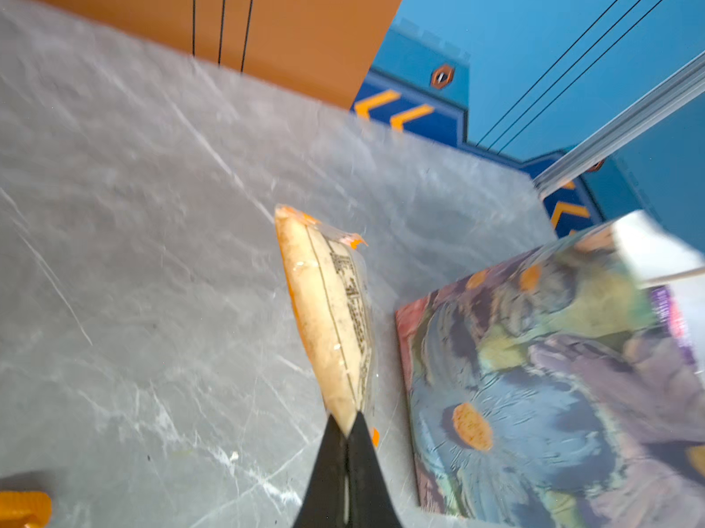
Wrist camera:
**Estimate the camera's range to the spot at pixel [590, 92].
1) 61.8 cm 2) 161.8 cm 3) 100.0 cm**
1)

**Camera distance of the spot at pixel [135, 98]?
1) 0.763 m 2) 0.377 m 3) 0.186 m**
2)

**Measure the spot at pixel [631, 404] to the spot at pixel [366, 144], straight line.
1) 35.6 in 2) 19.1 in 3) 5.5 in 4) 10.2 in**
2)

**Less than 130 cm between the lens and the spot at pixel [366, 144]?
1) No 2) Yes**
2)

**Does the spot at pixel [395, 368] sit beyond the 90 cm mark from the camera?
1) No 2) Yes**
1)

